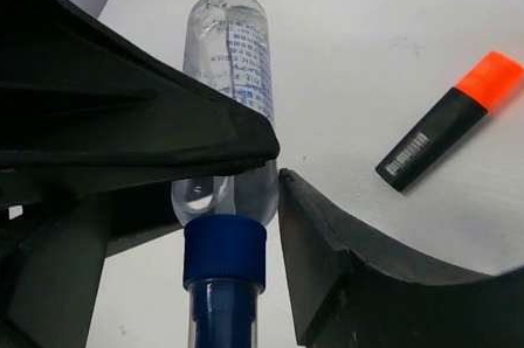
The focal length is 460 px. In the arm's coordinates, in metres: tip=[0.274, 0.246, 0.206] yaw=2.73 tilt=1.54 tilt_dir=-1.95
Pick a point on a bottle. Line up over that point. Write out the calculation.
Bottle: at (229, 68)
Going straight down, the gripper lands at: (193, 181)
Offset right in the picture ≈ 0.024 m
Offset up in the picture ≈ 0.028 m
Picture right, in the arm's axes = (cos(yaw), sin(yaw)) = (cos(2.73), sin(2.73)) = (-0.916, 0.400)
Picture up, in the arm's axes = (-sin(yaw), cos(yaw)) = (-0.400, -0.916)
Move = offset right × picture right + offset up × picture up = 0.024 × (-0.916, 0.400) + 0.028 × (-0.400, -0.916) = (-0.033, -0.016) m
Goal = tip + move = (0.274, 0.246) + (-0.033, -0.016) = (0.241, 0.230) m
Distance to move = √((-0.033)² + (-0.016)²) = 0.037 m
Lined up already (within 0.02 m)? 0.037 ≥ 0.02, so no
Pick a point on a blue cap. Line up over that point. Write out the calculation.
Blue cap: at (223, 255)
Going straight down, the gripper lands at: (193, 181)
Offset right in the picture ≈ 0.022 m
Offset up in the picture ≈ -0.034 m
Picture right, in the arm's axes = (cos(yaw), sin(yaw)) = (cos(2.73), sin(2.73)) = (-0.916, 0.400)
Picture up, in the arm's axes = (-sin(yaw), cos(yaw)) = (-0.400, -0.916)
Move = offset right × picture right + offset up × picture up = 0.022 × (-0.916, 0.400) + (-0.034) × (-0.400, -0.916) = (-0.007, 0.040) m
Goal = tip + move = (0.274, 0.246) + (-0.007, 0.040) = (0.267, 0.286) m
Distance to move = √((-0.007)² + 0.040²) = 0.041 m
Lined up already (within 0.02 m)? 0.041 ≥ 0.02, so no
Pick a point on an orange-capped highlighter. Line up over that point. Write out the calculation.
Orange-capped highlighter: at (453, 119)
Going straight down, the gripper lands at: (193, 181)
Offset right in the picture ≈ 0.057 m
Offset up in the picture ≈ 0.098 m
Picture right, in the arm's axes = (cos(yaw), sin(yaw)) = (cos(2.73), sin(2.73)) = (-0.916, 0.400)
Picture up, in the arm's axes = (-sin(yaw), cos(yaw)) = (-0.400, -0.916)
Move = offset right × picture right + offset up × picture up = 0.057 × (-0.916, 0.400) + 0.098 × (-0.400, -0.916) = (-0.091, -0.067) m
Goal = tip + move = (0.274, 0.246) + (-0.091, -0.067) = (0.183, 0.179) m
Distance to move = √((-0.091)² + (-0.067)²) = 0.113 m
Lined up already (within 0.02 m)? 0.113 ≥ 0.02, so no
